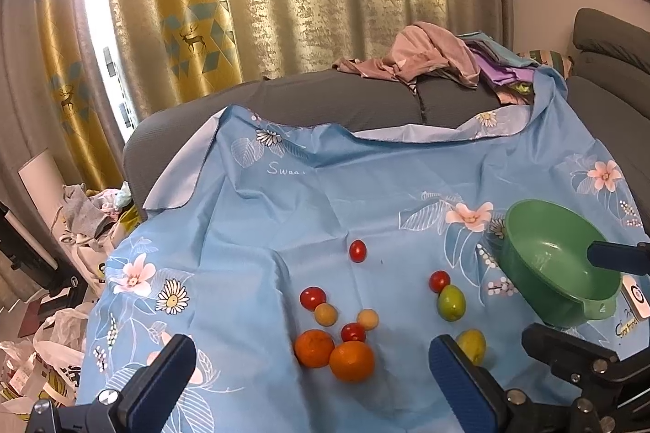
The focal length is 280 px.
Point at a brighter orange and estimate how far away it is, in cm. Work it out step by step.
Pixel: (351, 359)
Endpoints: (329, 361), (375, 361)
Apparent size = 375 - 329 = 46 px
True size ≈ 4.5 cm
Depth = focal length × true size / apparent size = 280 × 4.5 / 46 = 27.4 cm
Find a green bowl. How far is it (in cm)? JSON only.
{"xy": [547, 242], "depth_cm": 34.3}
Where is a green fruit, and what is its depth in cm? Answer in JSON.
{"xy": [450, 302], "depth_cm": 29.5}
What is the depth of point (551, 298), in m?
0.23
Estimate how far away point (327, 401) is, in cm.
25.8
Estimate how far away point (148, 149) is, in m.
0.54
